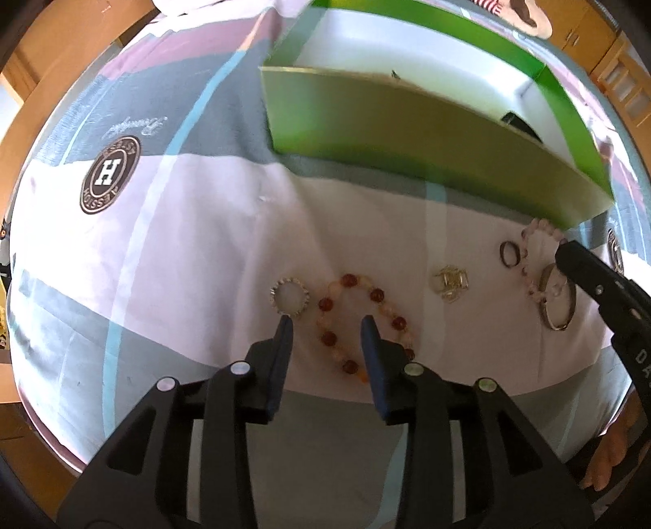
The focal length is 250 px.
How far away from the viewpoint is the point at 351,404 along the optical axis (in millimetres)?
122

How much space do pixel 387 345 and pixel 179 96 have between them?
0.873 feet

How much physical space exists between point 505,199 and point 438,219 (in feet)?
0.214

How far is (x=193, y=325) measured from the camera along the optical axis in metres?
0.129

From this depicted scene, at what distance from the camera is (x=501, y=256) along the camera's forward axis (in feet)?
0.486

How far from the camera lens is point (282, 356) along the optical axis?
0.291ft

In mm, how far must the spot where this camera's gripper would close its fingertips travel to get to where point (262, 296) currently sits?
38

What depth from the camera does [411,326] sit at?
135 millimetres

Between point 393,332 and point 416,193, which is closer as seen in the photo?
point 393,332

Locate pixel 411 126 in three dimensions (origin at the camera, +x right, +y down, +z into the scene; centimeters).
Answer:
(4.5, -6.9, 11.3)

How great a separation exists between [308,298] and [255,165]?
3.67 inches

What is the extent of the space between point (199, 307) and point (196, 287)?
12mm

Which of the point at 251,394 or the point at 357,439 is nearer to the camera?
the point at 251,394

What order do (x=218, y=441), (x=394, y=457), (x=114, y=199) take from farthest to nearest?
(x=114, y=199) → (x=394, y=457) → (x=218, y=441)

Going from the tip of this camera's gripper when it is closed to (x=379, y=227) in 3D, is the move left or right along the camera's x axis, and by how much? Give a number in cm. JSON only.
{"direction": "right", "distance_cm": 3.3}

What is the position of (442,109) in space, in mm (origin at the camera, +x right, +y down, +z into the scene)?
(56, -71, 94)

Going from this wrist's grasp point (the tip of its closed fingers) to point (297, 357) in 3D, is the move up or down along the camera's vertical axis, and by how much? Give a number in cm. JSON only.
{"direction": "down", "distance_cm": 1.9}

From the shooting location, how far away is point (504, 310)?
0.139m

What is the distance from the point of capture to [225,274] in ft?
0.450

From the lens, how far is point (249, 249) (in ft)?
0.464

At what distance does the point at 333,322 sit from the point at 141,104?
0.931ft

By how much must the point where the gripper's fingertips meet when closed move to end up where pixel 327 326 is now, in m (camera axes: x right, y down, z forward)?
(0.002, 0.002, 0.002)

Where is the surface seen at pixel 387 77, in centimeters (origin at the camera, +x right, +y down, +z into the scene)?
(4.9, -14.3, 15.7)

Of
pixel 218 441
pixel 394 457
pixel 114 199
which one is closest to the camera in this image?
pixel 218 441

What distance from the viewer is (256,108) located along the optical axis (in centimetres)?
16.9

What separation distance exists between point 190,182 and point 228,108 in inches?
2.95
